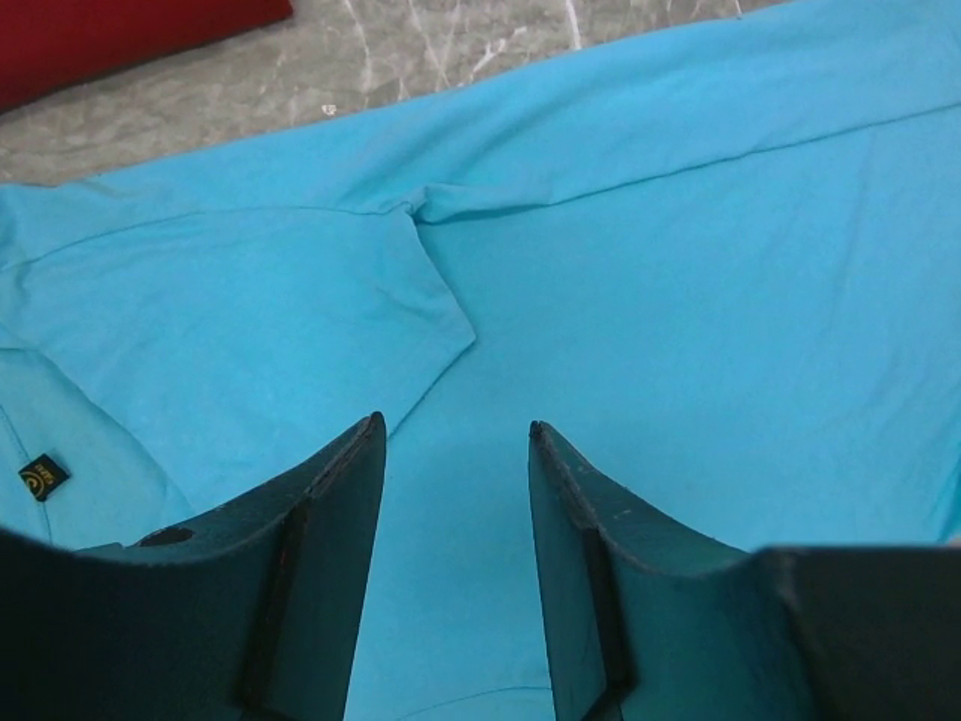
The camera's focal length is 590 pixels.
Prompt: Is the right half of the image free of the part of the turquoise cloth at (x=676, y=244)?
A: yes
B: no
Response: B

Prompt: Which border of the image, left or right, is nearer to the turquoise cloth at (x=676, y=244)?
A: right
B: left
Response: A

